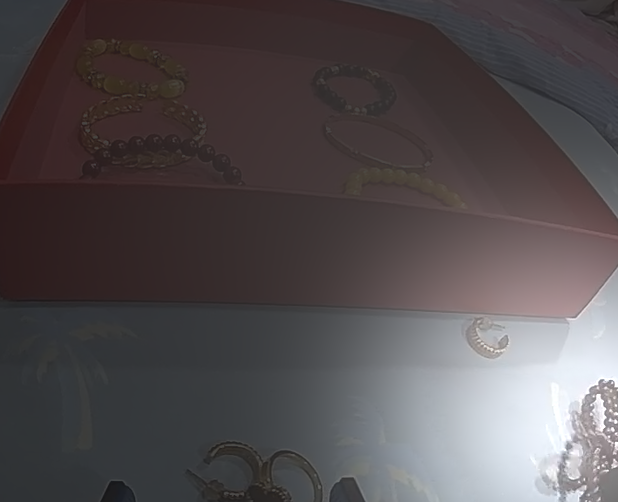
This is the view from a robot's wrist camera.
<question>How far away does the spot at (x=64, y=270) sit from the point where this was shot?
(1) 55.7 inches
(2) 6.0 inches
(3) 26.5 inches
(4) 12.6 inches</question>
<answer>2</answer>
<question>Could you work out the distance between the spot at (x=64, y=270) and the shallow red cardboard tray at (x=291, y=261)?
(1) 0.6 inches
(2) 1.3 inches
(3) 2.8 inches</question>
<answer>3</answer>
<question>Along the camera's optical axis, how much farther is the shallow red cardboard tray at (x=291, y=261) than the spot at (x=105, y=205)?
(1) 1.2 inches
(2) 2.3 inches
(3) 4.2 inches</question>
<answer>1</answer>
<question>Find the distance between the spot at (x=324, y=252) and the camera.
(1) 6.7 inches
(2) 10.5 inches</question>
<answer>1</answer>
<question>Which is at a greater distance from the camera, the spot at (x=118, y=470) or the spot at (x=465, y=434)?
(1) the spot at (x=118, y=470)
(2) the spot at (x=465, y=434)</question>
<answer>2</answer>
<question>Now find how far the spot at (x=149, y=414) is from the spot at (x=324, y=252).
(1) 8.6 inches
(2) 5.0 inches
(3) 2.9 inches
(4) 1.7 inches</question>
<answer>3</answer>
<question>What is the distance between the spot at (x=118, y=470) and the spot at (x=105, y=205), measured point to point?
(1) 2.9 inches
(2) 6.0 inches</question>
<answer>1</answer>
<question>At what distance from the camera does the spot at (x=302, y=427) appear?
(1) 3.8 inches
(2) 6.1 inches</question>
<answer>2</answer>
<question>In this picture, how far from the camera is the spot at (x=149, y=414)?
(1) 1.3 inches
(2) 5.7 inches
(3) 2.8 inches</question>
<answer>2</answer>
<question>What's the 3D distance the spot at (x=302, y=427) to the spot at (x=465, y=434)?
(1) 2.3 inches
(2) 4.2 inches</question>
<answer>1</answer>
